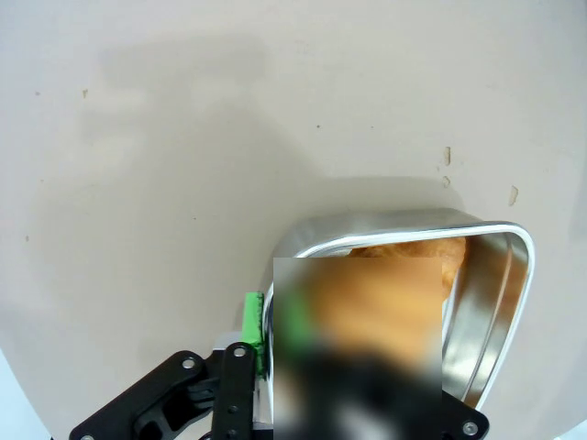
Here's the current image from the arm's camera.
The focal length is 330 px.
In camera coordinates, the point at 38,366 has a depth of 0.189 m.
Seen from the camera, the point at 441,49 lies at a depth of 0.144 m.
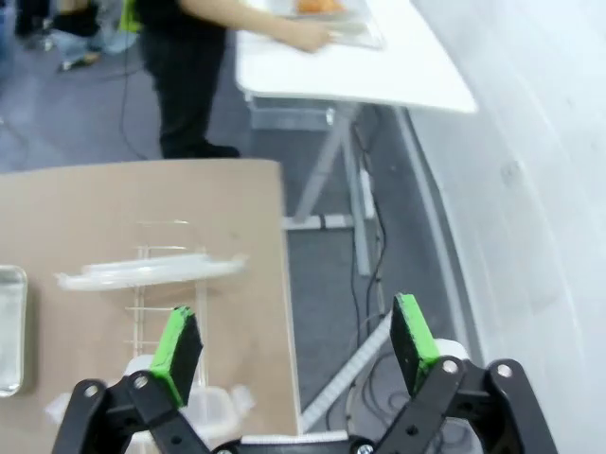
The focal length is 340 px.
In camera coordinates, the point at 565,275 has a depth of 0.919 m.
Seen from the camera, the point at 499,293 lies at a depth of 1.265 m.
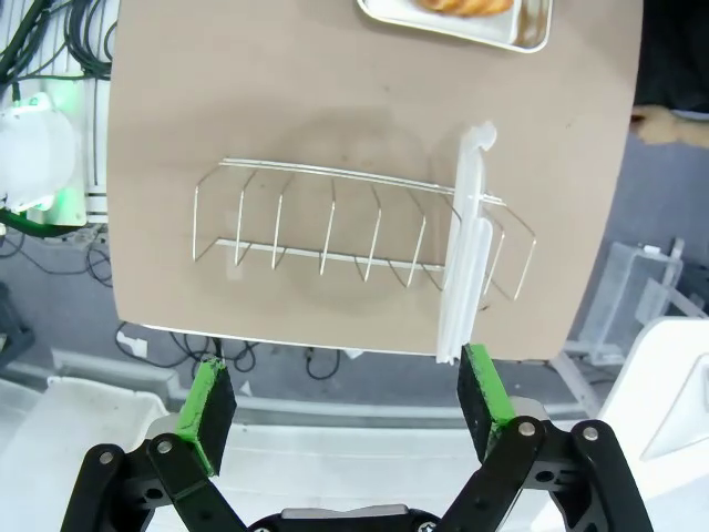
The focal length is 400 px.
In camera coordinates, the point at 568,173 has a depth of 0.415 m.
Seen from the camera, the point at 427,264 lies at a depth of 0.445 m.
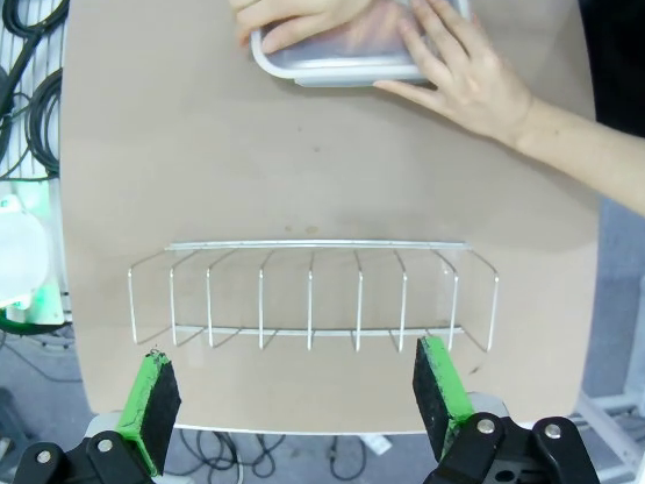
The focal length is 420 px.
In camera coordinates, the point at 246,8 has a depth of 0.317 m.
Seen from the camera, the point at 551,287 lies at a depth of 0.406 m.
